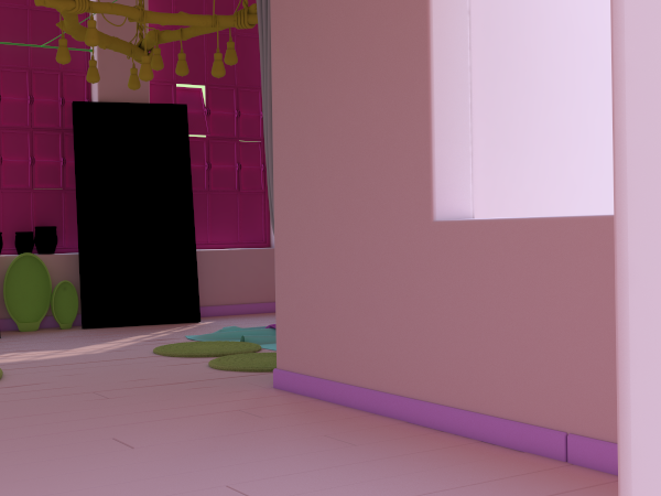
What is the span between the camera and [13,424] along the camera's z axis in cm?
458

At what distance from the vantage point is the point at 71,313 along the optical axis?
929cm

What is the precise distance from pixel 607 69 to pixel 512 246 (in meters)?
1.63

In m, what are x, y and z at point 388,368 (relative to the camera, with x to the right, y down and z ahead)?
(0.27, 0.57, 4.66)

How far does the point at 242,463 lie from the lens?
377 cm

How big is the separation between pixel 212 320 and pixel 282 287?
14.9 feet

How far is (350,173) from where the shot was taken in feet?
16.0

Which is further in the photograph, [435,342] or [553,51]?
[553,51]

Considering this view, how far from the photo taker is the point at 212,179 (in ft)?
34.6

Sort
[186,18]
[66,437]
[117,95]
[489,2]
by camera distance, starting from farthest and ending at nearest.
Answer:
[117,95] → [186,18] → [489,2] → [66,437]

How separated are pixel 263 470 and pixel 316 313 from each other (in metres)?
1.61

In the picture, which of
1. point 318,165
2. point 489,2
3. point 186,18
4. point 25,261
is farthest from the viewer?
point 25,261

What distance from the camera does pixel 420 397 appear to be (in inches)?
176

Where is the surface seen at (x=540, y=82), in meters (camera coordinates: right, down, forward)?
(1.03, -0.82, 4.82)

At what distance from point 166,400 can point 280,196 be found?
1279mm

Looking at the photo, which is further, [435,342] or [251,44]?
[251,44]

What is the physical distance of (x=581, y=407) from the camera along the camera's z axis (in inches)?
144

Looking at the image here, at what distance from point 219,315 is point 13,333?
7.43 ft

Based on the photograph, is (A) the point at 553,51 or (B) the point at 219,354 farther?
(B) the point at 219,354

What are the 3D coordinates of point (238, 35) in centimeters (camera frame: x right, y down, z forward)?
(-102, -234, 1072)

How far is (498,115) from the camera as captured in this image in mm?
4675

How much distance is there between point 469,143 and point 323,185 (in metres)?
0.93

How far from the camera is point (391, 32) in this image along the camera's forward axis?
4.58 m
